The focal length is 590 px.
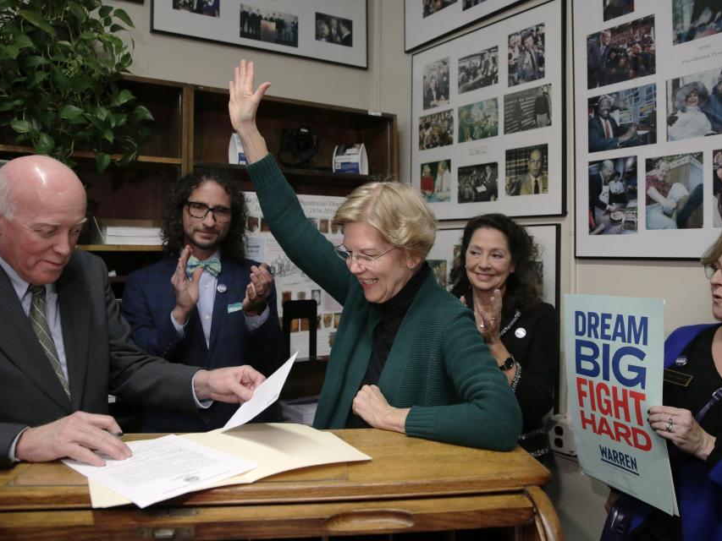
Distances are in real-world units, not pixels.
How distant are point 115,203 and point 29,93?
78cm

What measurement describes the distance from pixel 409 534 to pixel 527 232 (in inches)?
83.9

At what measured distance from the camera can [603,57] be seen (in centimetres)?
258

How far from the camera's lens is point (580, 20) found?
2.69m

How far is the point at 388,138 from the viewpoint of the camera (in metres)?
3.68

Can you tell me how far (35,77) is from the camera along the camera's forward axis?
249cm

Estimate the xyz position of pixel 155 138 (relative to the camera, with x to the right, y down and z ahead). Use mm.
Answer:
(-1119, -722, 3259)

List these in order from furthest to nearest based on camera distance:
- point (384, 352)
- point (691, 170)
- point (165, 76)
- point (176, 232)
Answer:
1. point (165, 76)
2. point (176, 232)
3. point (691, 170)
4. point (384, 352)

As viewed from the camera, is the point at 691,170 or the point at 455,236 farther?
the point at 455,236

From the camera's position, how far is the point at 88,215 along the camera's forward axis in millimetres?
2979

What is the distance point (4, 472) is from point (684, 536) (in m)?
1.77

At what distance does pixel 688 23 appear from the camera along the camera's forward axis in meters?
2.26

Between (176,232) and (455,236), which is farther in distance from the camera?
(455,236)

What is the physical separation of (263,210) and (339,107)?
73.2 inches

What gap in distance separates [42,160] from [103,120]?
4.31 ft

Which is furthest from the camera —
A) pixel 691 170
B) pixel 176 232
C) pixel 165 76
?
pixel 165 76

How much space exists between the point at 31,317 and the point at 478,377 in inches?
41.8

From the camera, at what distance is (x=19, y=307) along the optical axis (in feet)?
4.53

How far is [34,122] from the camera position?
8.48 feet

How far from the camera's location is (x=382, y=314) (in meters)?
1.58

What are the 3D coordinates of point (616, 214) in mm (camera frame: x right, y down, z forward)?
(1106, -243, 2523)

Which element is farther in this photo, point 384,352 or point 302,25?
point 302,25

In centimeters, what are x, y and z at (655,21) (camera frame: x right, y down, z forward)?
(120, -102, 238)
